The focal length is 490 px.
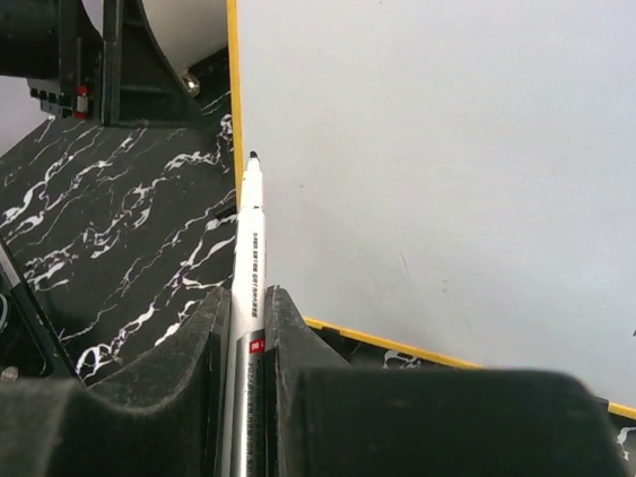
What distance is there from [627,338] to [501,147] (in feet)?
0.376

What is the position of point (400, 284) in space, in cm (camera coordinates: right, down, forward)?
(4.8, 2.7, 29.7)

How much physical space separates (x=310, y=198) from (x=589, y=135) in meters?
0.149

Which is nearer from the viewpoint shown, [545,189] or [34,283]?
[545,189]

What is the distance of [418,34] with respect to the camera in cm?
25.2

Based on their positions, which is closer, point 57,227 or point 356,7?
point 356,7

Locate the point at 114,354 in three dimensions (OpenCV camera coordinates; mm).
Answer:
(-181, 103, 418)

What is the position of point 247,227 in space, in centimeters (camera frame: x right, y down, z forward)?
(-2.2, -0.3, 15.3)

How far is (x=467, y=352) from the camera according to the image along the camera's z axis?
0.970 feet

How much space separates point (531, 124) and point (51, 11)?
0.253m

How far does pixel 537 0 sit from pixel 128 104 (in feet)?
0.750

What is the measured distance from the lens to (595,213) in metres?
0.243

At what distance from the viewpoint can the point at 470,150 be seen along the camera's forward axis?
25.7 cm

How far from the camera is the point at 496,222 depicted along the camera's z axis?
0.262 m

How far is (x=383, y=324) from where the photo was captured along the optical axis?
12.28 inches

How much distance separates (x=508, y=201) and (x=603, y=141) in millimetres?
48

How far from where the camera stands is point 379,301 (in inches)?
12.09

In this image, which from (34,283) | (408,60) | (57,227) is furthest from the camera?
(57,227)

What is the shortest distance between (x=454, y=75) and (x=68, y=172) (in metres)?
0.488

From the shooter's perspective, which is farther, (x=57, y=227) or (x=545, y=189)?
(x=57, y=227)

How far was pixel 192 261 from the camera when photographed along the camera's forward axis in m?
0.451

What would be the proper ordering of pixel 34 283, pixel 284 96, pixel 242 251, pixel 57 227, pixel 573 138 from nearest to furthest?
pixel 242 251, pixel 573 138, pixel 284 96, pixel 34 283, pixel 57 227

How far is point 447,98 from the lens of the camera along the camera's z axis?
25.5 cm
